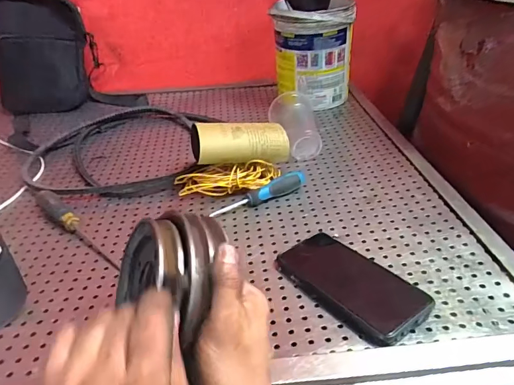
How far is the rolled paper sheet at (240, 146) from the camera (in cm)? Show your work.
Edges: (191, 143), (289, 143)
Actual size parallel to the image plane ≈ 15.4 cm
Size in pixels = 289 - 191 = 98 px
Focal length ≈ 380 px
Depth = focal length × actual size / size in pixels = 380 × 15.4 / 98 = 59.7 cm
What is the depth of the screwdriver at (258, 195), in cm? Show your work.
Edges: (210, 216), (305, 176)
Actual size parallel to the image plane ≈ 15.6 cm
Size in pixels = √((305 - 210)² + (216 - 176)²) = 103 px
Depth = focal length × actual size / size in pixels = 380 × 15.6 / 103 = 57.6 cm
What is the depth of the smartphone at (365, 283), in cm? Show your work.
Edges: (286, 250), (415, 328)
Actual size parallel to the image plane ≈ 16.6 cm
Size in pixels = √((415 - 286)² + (328 - 250)²) = 151 px
Depth = focal length × actual size / size in pixels = 380 × 16.6 / 151 = 41.8 cm
